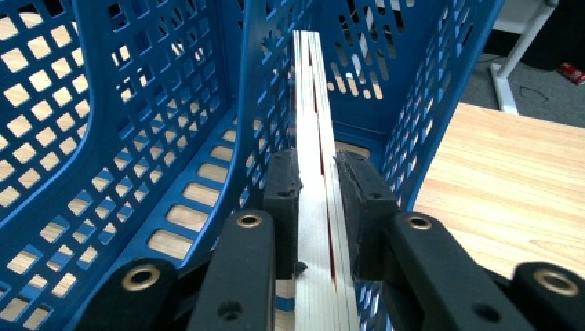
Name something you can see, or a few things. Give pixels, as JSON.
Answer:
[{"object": "book", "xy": [313, 124]}]

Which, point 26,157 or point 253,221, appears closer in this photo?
point 253,221

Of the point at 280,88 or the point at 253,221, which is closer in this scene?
the point at 253,221

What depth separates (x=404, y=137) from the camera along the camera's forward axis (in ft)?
0.622

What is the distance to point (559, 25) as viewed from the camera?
4.689 ft

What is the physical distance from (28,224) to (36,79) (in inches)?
11.29

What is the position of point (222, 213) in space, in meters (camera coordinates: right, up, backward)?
(-0.033, -0.023, -0.144)

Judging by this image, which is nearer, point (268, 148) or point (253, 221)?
point (253, 221)

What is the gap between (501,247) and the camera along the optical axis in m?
0.230

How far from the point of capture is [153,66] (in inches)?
7.45

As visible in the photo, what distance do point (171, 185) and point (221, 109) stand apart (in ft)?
0.300

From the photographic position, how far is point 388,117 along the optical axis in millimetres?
269

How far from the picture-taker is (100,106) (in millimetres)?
158

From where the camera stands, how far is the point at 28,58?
0.194 metres

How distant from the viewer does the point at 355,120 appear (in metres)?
0.283

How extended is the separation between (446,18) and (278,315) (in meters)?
0.201

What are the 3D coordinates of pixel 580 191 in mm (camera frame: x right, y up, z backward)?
(262, -23, -271)

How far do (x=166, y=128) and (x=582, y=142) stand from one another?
41.1cm
